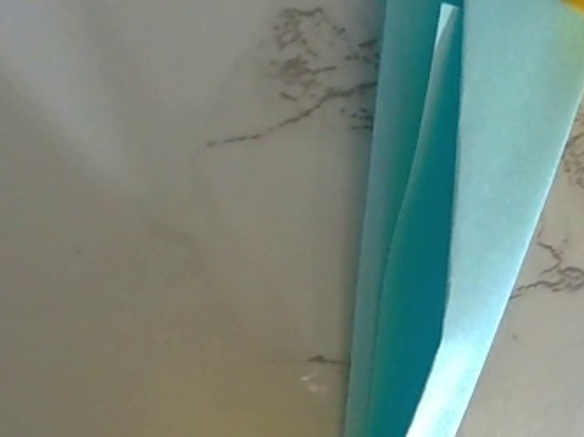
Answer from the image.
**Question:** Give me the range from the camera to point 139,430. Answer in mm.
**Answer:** Roughly 72mm from the viewpoint.

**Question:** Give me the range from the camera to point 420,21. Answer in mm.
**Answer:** Roughly 82mm from the viewpoint.

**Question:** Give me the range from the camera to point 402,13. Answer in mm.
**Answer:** Roughly 81mm from the viewpoint.

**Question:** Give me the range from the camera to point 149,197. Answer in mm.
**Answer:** Roughly 70mm from the viewpoint.

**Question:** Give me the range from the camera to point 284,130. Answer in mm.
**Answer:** Roughly 77mm from the viewpoint.

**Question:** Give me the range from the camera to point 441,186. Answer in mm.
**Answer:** Roughly 87mm from the viewpoint.

